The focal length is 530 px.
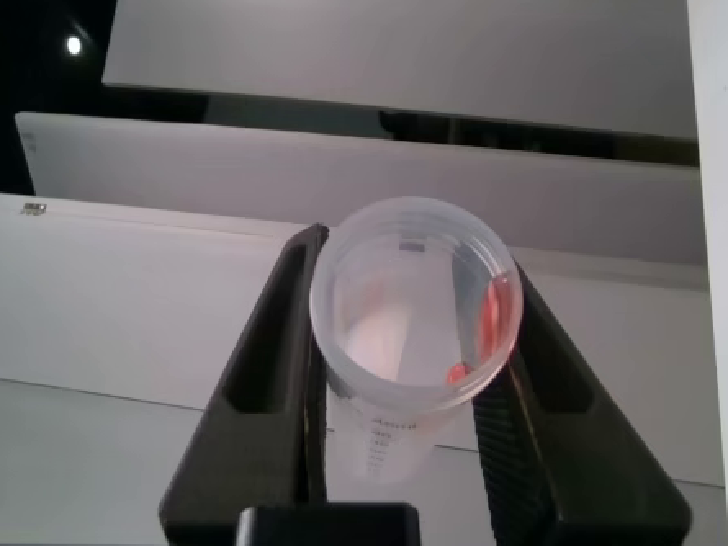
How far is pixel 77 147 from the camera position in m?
1.130

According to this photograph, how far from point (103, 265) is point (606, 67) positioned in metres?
1.367

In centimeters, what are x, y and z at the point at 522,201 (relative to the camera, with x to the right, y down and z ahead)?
(31.7, -14.3, 107.6)

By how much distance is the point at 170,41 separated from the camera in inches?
59.82

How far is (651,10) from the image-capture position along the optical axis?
1452 mm

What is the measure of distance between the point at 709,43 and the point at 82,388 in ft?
4.042

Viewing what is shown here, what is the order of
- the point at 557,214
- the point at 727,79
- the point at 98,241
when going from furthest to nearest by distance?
1. the point at 557,214
2. the point at 98,241
3. the point at 727,79

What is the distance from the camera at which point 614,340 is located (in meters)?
0.894

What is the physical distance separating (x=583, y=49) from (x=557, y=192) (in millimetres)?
645

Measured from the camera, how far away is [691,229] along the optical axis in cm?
106.2

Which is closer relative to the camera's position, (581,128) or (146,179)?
(146,179)

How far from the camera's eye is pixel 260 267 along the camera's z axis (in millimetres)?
921

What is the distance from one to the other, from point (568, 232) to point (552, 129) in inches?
21.32

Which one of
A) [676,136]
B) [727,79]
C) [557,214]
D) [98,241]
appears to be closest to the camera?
[727,79]

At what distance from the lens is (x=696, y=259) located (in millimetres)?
1078

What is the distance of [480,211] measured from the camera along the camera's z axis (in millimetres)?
1089

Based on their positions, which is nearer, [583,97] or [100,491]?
[100,491]

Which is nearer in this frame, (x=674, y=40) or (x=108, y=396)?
(x=108, y=396)

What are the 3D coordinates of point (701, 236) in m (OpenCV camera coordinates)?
(0.663, -0.073, 1.065)

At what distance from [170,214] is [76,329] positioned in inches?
13.85

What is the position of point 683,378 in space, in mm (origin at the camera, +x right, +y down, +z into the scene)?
(533, 177, 907)

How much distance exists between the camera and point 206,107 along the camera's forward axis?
1.602 meters

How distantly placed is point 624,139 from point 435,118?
1.714ft
